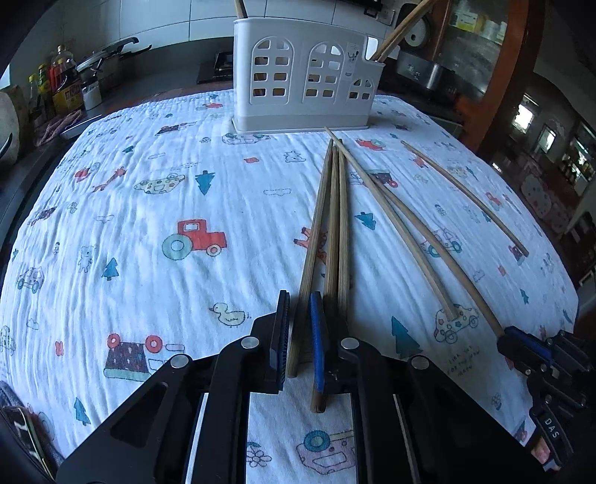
**Which is nearer to the camera, would you say: the spot at column 129, row 373 or the spot at column 402, row 332? Tell me briefly.**
The spot at column 129, row 373, by the look of it.

**What is the distance between the camera and the spot at column 128, row 317? Tell me briefly.**
It's about 0.105 metres away.

**Can you tell how far the spot at column 466, row 268 is from the camera? Tell me briefly.**
0.161 metres from the camera.

**The spot at column 314, row 238 is how far from the camera? Tell me briefly.**
About 0.157 metres from the camera.

**What's the distance from my viewpoint to the spot at column 192, row 284? Tell me briefly.**
Somewhere near 0.127 metres.

